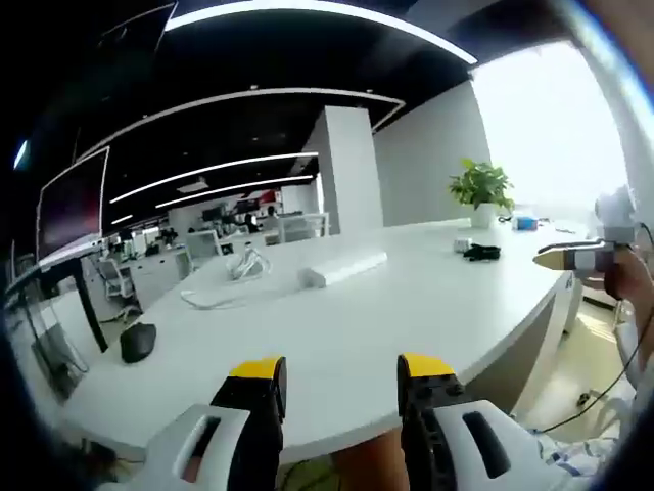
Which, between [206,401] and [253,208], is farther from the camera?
[253,208]

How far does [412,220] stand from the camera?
3.36 meters

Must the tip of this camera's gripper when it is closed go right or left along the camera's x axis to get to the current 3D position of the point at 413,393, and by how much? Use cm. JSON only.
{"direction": "right", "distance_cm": 3.2}

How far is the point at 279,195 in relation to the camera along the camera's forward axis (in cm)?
498.3

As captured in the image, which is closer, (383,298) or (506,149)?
(383,298)

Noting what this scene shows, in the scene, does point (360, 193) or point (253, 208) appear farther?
point (253, 208)

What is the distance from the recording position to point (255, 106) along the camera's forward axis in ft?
8.50

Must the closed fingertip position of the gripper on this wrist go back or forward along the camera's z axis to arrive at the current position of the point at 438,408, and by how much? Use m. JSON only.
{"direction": "back", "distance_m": 0.070}

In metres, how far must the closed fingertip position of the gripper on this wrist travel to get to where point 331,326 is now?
0.14

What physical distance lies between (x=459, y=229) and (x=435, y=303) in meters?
0.77

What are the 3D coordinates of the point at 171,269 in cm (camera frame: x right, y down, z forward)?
(-194.6, 17.8, 200.8)

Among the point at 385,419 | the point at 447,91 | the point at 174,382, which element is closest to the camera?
the point at 385,419

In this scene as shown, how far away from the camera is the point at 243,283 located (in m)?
0.45

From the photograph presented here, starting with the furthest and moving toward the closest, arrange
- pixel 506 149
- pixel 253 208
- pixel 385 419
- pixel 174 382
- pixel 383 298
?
1. pixel 253 208
2. pixel 506 149
3. pixel 383 298
4. pixel 174 382
5. pixel 385 419

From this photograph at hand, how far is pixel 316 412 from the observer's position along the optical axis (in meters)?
0.13

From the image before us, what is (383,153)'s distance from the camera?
363.5cm

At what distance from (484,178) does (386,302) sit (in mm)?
952

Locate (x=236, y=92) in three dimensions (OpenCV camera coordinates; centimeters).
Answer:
(-128.3, -209.0, 198.7)

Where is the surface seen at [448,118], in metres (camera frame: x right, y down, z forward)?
(1.484, -1.799, 2.152)

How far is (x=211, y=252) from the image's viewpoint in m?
2.13

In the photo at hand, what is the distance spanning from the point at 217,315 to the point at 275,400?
0.952 feet

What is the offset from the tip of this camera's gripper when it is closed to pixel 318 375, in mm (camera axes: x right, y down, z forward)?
(-13, 59, 49)

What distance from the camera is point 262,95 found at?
234.0 centimetres

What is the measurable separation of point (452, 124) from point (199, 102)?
132.20 inches

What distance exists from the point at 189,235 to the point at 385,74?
312.6 cm

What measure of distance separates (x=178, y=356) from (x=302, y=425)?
0.606ft

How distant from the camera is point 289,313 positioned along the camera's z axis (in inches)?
11.85
